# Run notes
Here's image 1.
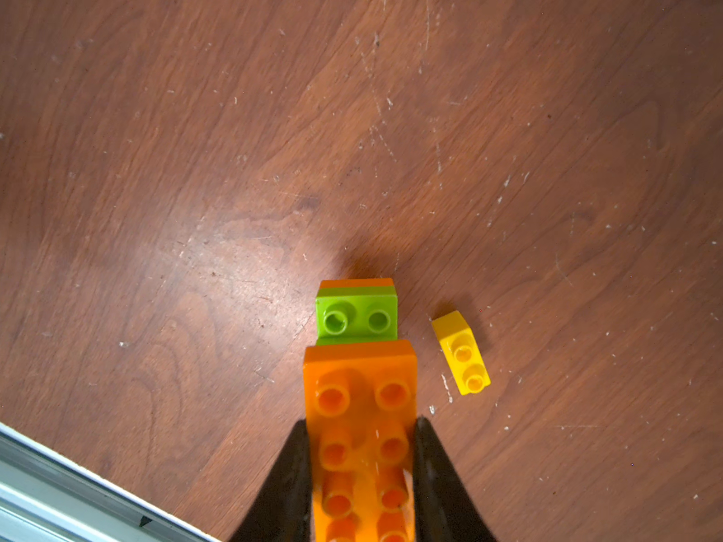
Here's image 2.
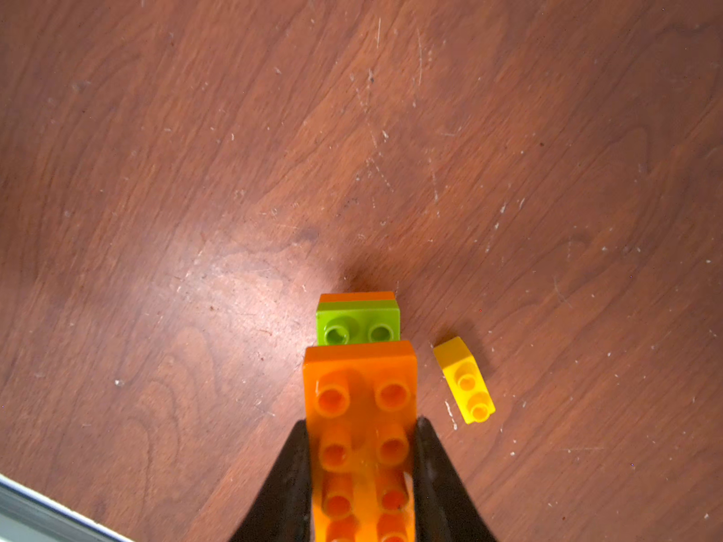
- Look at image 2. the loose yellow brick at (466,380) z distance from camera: 0.142 metres
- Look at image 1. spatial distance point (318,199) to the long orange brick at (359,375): 0.087 metres
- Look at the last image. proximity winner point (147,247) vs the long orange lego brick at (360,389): the long orange lego brick at (360,389)
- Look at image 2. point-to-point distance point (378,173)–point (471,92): 0.052 metres
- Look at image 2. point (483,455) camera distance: 0.177 metres
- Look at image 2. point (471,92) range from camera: 0.132 metres
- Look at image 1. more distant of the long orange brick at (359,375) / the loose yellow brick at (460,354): the loose yellow brick
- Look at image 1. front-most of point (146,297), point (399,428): point (399,428)
